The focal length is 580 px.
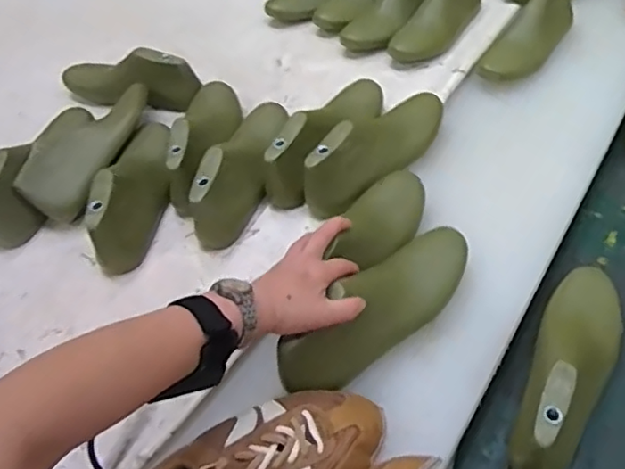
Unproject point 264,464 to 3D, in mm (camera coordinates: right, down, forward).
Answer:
(-37, 189, 500)

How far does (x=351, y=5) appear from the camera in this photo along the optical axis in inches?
39.55

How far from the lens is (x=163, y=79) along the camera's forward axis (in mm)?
906

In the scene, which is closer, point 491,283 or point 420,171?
point 491,283

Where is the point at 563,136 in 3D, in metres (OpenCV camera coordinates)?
(0.345, -0.134, 0.755)

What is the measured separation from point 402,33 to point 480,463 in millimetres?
648

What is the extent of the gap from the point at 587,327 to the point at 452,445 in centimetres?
17.9

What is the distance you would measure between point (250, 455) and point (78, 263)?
0.361 meters

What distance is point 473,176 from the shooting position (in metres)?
0.722

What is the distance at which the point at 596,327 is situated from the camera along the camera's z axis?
1.838 feet

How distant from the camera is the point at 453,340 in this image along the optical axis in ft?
1.919

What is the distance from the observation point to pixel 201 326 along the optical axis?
463mm

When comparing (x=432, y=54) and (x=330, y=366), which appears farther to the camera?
(x=432, y=54)

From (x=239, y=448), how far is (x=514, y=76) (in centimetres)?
64.7

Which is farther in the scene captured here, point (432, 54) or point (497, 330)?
point (432, 54)

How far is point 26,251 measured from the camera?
0.776m

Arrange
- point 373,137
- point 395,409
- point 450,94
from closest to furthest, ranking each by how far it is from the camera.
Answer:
point 395,409, point 373,137, point 450,94

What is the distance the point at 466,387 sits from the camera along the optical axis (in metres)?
0.559

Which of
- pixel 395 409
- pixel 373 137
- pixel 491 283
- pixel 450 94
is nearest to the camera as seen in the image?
pixel 395 409

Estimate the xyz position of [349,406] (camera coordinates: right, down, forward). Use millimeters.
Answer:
(36, 154, 532)

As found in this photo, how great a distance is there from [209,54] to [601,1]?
68.6 centimetres

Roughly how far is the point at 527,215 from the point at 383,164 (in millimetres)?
189

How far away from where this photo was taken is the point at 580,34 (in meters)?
0.874
